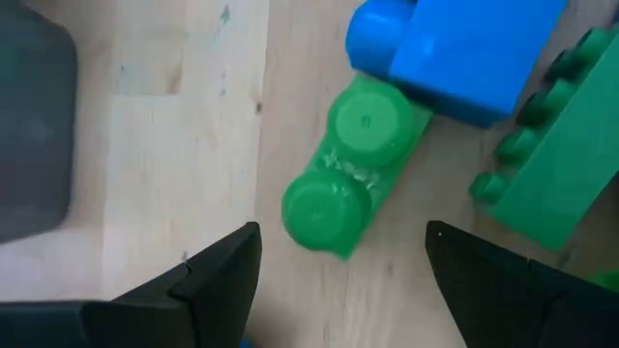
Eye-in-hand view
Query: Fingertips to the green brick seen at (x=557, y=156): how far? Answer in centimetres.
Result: roughly 6.9 centimetres
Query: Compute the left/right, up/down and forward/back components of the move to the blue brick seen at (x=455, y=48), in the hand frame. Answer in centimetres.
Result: It's 3.4 centimetres to the right, 6.0 centimetres up and 0.9 centimetres forward.
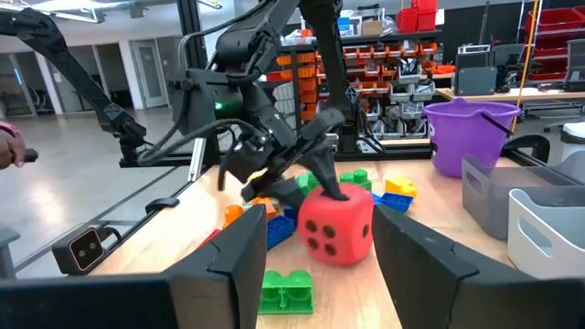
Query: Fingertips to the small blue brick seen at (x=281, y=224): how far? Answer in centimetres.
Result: roughly 32.5 centimetres
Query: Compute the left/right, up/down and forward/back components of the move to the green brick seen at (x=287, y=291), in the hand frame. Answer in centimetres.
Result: It's 1.7 centimetres to the left, 16.4 centimetres down and 13.7 centimetres forward.
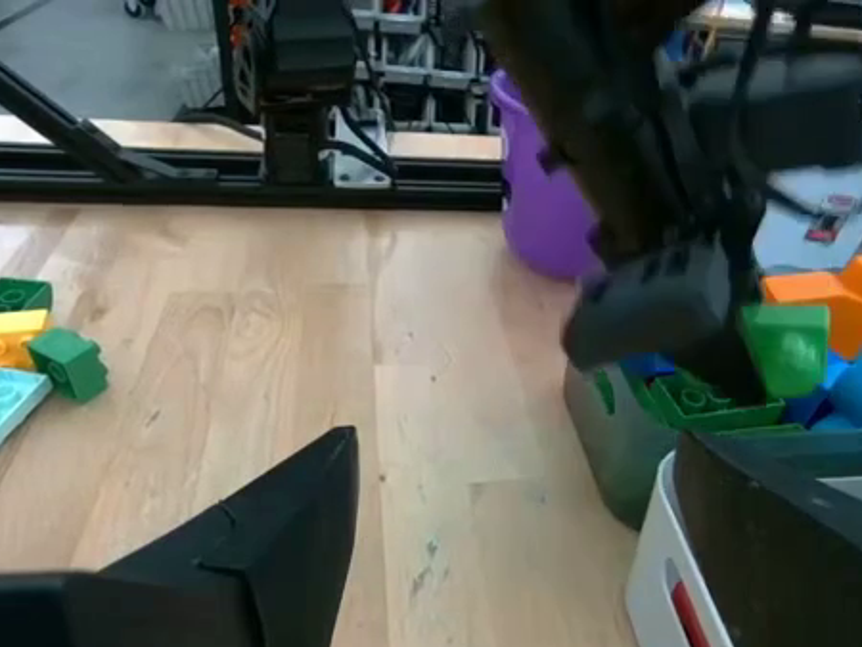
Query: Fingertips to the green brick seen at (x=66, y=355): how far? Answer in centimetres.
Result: roughly 31.8 centimetres
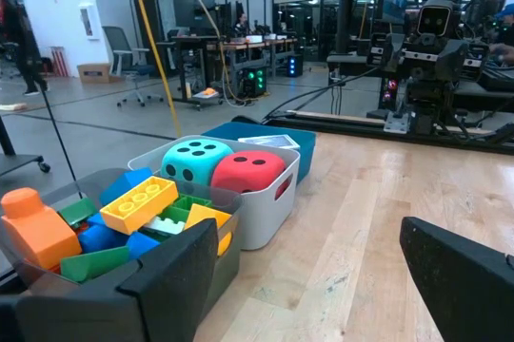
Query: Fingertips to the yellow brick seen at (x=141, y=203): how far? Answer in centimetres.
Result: roughly 22.2 centimetres
